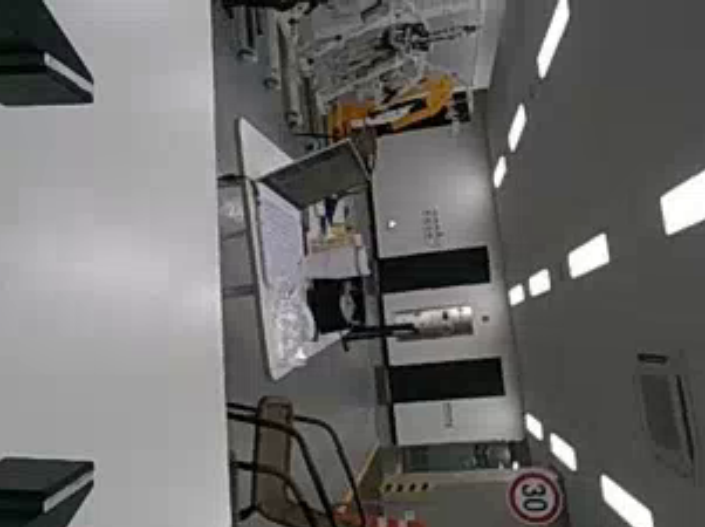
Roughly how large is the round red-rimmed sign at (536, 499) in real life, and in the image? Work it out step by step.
Actual size ≈ 45.8 cm
Opposite edges: (536, 469), (536, 523)
Size in the image = 523 - 469 = 54 px
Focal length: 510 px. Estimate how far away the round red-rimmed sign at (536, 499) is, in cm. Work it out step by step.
Depth = focal length · actual size / size in the image = 510 · 45.8 / 54 = 432.6 cm
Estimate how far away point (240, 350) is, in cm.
294.9
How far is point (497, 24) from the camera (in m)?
7.223
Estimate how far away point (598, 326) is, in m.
5.084
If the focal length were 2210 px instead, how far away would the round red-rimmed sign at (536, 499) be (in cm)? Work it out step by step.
Depth = focal length · actual size / size in the image = 2210 · 45.8 / 54 = 1874.4 cm
